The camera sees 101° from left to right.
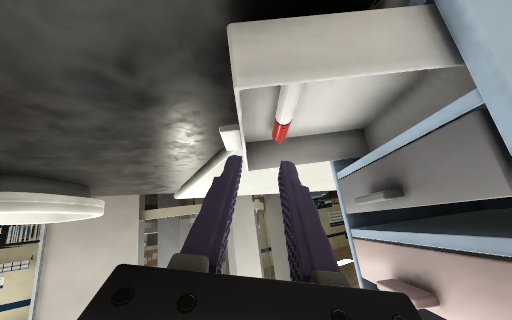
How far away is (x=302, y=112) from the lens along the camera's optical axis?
0.239m

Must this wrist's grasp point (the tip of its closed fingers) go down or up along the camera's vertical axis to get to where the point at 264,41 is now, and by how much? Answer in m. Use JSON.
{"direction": "up", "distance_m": 0.074}

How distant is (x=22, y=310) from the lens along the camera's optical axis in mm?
6039

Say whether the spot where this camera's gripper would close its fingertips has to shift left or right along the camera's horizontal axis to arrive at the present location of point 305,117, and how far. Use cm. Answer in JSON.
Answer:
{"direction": "right", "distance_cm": 5.5}

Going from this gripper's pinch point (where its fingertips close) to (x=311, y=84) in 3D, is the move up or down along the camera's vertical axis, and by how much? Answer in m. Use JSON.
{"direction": "up", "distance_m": 0.074}

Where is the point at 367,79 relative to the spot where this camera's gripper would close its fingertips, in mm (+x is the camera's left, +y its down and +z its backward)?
(-98, -79, -26)

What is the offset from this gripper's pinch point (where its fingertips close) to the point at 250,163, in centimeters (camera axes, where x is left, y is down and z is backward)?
(1.1, -0.1, -12.6)

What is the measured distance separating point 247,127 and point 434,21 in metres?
0.180

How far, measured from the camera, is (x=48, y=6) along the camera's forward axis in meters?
0.126

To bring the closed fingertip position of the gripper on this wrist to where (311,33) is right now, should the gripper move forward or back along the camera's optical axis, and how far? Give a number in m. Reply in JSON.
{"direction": "back", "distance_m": 0.045}

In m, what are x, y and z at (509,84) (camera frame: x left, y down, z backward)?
(-0.115, -0.034, -0.097)

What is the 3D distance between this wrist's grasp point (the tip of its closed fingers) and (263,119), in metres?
0.091

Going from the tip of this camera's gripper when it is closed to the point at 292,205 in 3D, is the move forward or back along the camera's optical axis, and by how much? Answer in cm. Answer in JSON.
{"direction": "back", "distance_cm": 5.7}

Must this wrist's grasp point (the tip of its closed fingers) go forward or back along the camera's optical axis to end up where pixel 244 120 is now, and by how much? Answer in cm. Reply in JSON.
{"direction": "forward", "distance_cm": 7.1}

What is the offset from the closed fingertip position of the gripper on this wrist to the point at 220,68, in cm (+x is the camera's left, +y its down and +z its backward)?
(3.6, -8.9, -2.5)

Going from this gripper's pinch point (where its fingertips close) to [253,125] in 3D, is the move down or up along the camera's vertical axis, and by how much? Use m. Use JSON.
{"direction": "up", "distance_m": 0.047}

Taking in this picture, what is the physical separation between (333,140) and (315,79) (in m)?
0.207

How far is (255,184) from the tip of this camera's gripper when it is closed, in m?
0.572

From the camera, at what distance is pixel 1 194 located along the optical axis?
33.1 cm

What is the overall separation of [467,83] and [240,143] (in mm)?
189
